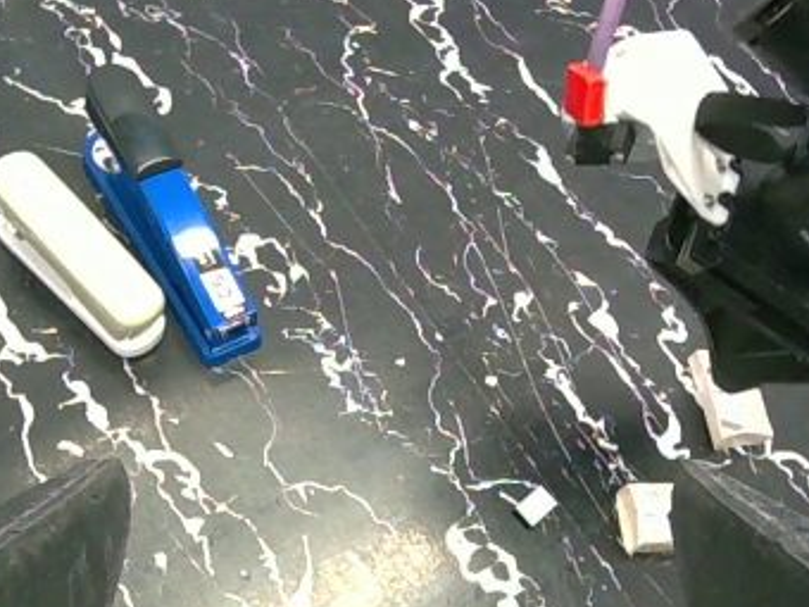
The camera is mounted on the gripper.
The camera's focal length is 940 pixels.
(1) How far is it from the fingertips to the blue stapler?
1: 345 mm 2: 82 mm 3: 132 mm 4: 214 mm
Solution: 1
